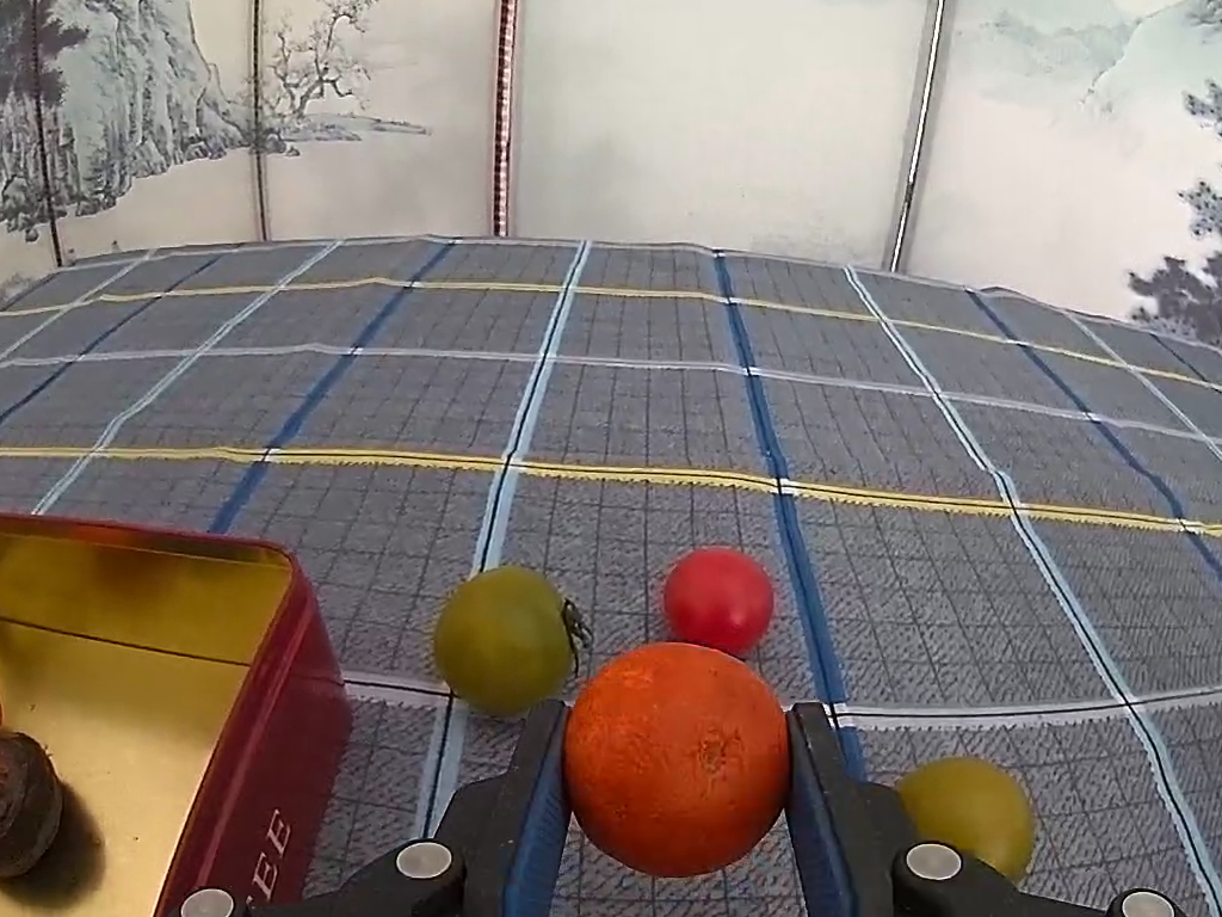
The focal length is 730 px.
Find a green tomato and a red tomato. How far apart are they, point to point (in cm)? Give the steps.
Green tomato: at (505, 638), depth: about 16.9 cm
Red tomato: at (720, 599), depth: about 19.5 cm
Offset in the image plane: about 5.2 cm
Depth offset = 19.5 - 16.9 = 2.6 cm
Straight-line distance = sqrt(offset in the image plane^2 + depth offset^2) = sqrt(5.2^2 + 2.6^2) = 5.8 cm
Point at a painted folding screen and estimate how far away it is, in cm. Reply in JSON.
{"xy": [672, 20], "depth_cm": 68.2}
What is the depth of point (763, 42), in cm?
69.9
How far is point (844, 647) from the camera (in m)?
0.213
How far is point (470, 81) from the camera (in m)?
0.740
